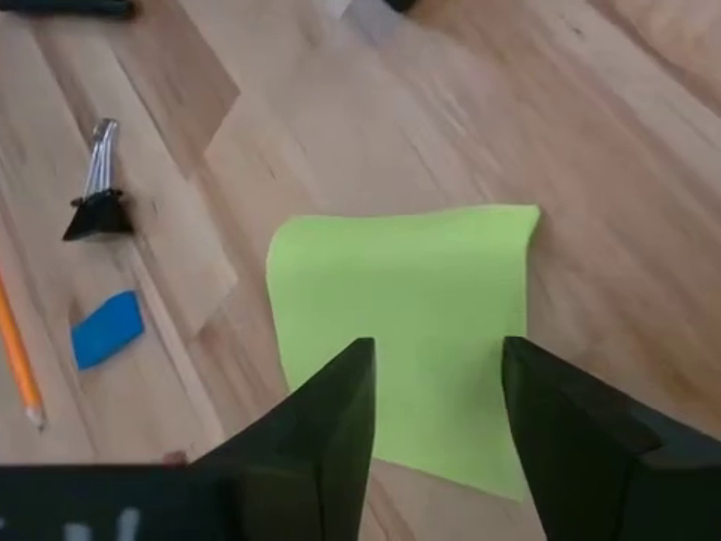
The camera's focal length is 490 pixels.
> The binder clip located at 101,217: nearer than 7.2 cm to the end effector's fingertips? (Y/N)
N
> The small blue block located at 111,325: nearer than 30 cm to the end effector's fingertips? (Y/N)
Y
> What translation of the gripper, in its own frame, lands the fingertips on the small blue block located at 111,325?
left 14.0 cm, down 4.2 cm, forward 9.8 cm
